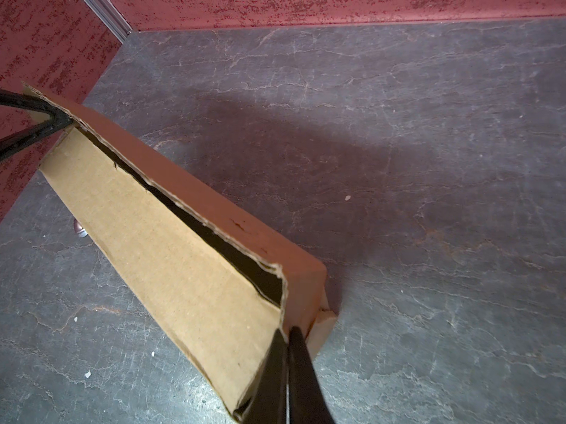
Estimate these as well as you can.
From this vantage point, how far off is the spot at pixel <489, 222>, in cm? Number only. 24.1
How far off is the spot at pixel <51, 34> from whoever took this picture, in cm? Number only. 53.6
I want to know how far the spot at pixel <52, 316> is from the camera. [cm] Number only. 37.0
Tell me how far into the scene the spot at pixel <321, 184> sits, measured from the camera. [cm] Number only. 31.1
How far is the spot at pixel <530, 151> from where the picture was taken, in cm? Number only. 25.0
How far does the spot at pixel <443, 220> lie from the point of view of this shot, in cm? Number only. 25.4
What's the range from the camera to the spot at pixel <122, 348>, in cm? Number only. 31.6
